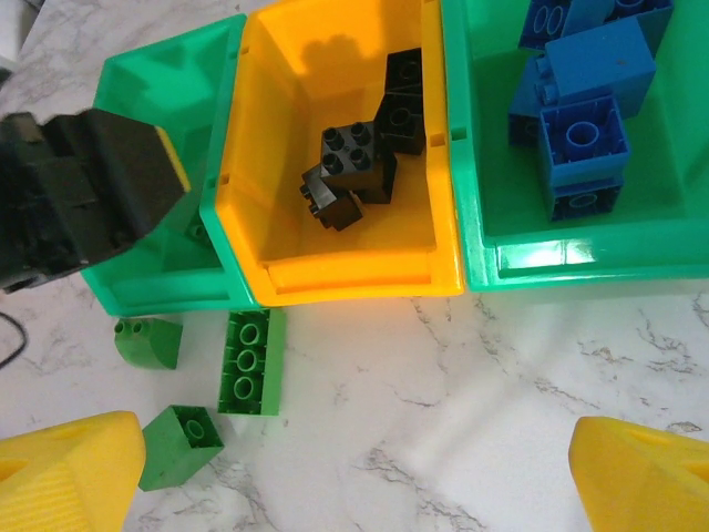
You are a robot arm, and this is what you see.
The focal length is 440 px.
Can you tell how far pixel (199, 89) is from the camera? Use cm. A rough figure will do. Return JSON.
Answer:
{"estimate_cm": 33}
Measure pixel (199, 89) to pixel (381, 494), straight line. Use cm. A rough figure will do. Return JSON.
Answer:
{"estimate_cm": 30}
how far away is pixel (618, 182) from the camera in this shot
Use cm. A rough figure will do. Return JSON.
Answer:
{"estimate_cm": 20}
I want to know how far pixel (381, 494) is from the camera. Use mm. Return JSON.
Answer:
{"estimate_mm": 231}
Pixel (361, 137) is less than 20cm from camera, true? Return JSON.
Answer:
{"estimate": false}
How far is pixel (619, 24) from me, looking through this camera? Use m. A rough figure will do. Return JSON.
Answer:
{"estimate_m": 0.20}
